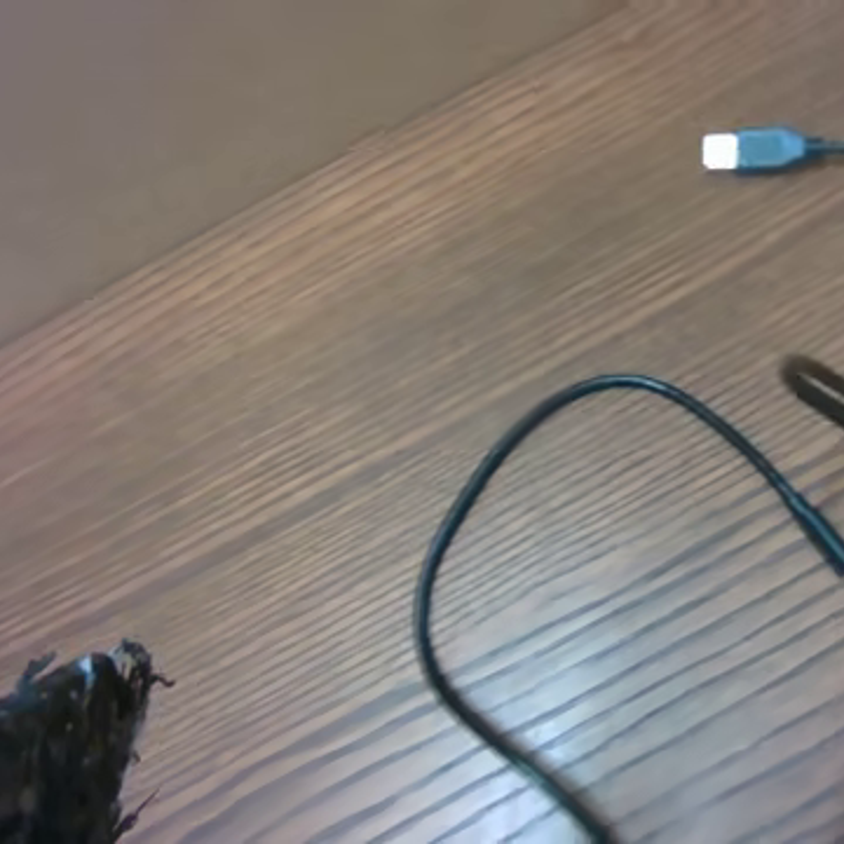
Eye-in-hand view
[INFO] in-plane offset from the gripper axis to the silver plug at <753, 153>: 9.4 cm right; 4.0 cm up.
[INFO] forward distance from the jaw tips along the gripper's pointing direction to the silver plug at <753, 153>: 26.8 cm.
